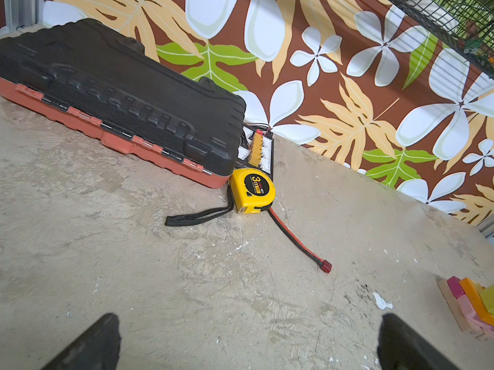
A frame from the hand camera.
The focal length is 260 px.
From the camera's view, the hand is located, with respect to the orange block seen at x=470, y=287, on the left.
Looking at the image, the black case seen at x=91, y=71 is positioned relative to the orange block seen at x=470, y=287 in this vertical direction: up.
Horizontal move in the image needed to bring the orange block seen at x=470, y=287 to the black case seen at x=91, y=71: left.
